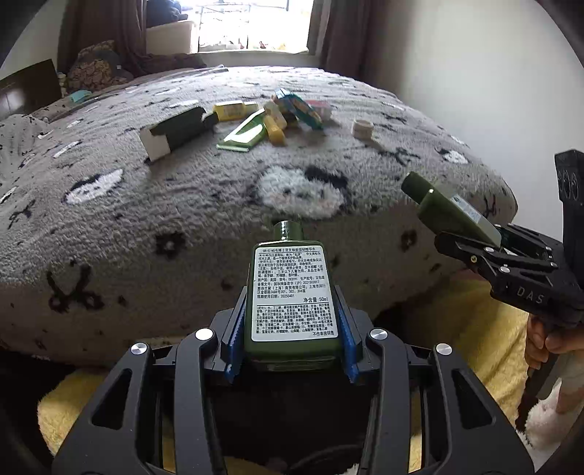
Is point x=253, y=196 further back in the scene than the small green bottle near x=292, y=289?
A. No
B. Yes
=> B
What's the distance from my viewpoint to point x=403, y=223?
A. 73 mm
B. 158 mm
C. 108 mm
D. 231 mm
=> D
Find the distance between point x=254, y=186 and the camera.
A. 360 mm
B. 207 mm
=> B
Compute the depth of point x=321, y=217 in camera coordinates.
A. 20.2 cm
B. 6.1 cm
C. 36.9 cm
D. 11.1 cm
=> A
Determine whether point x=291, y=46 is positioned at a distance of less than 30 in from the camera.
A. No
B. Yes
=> A
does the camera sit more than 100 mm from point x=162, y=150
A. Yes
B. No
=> A
